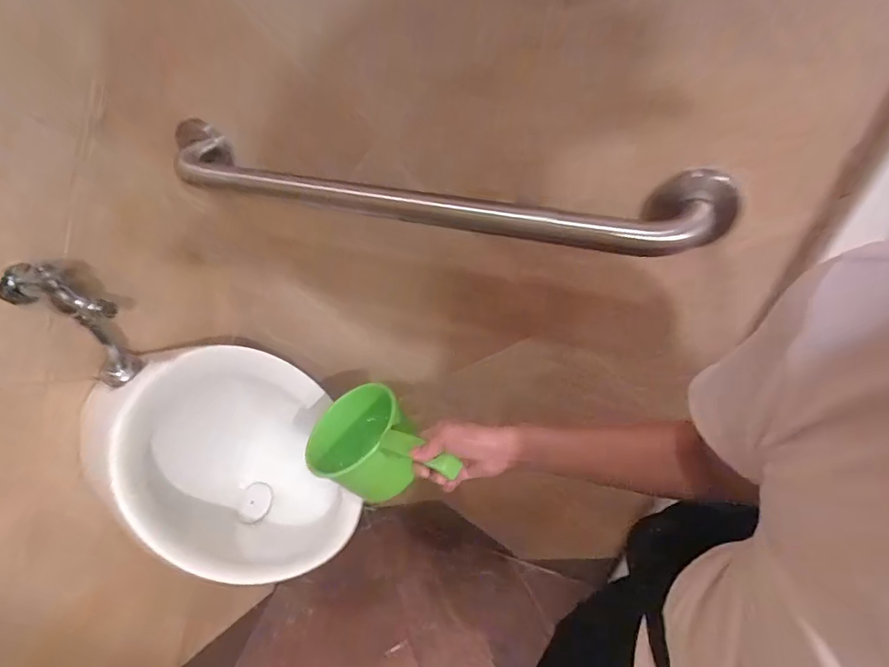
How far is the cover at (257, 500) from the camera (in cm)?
85.7
